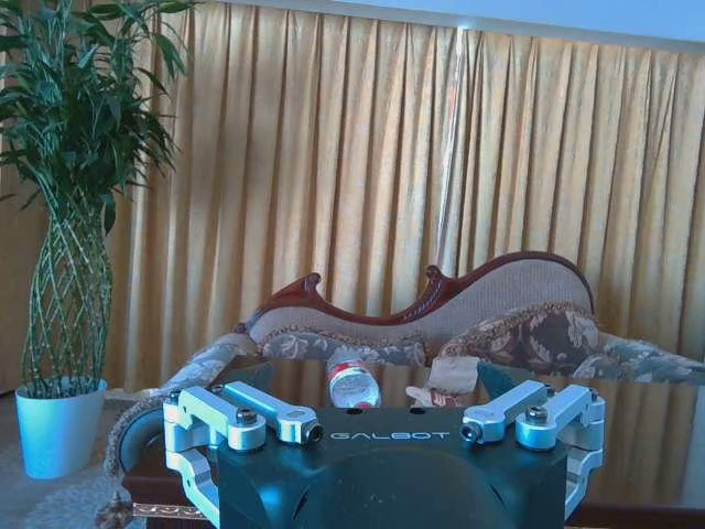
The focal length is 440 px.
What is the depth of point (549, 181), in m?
2.63
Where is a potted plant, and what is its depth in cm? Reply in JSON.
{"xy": [84, 137], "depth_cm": 170.7}
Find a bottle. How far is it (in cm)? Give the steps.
Position in the image: (354, 388)
Opposite edges: (328, 378), (372, 378)
Size in the image = 372 - 328 = 44 px
Actual size ≈ 6.3 cm
Distance = focal length * actual size / size in the image = 440 * 6.3 / 44 = 63.0 cm
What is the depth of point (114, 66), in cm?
184.9
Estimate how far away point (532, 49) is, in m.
2.58
